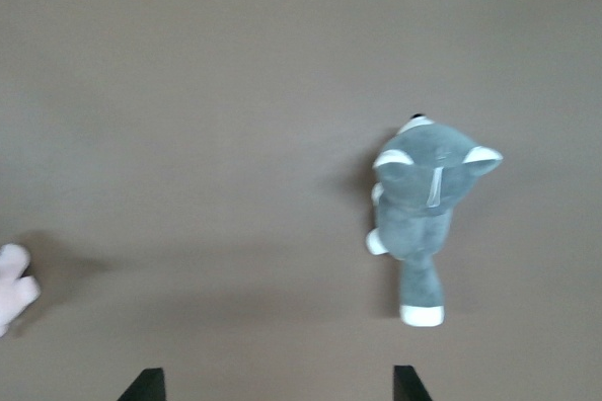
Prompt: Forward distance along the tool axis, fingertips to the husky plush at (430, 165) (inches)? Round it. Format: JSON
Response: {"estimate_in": 11}

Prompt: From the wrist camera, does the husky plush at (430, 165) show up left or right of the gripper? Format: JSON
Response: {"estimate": "right"}

